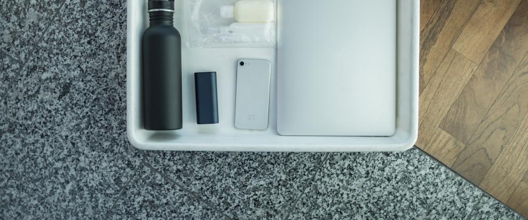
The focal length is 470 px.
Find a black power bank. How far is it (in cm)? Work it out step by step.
Position in the image: (206, 98)
Edge pixels: (205, 72), (207, 123)
Size in the image = √((207 − 205)² + (123 − 72)²) = 51 px
Actual size ≈ 9.9 cm
Distance = focal length × actual size ÷ size in the image = 470 × 9.9 ÷ 51 = 91.2 cm
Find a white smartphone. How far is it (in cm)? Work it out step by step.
Position in the image: (252, 94)
Edge pixels: (251, 129), (254, 59)
Size in the image = √((254 − 251)² + (129 − 59)²) = 70 px
Actual size ≈ 13.9 cm
Distance = focal length × actual size ÷ size in the image = 470 × 13.9 ÷ 70 = 93.3 cm
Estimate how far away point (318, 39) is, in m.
0.904
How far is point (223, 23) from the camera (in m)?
0.928
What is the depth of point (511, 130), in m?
1.190
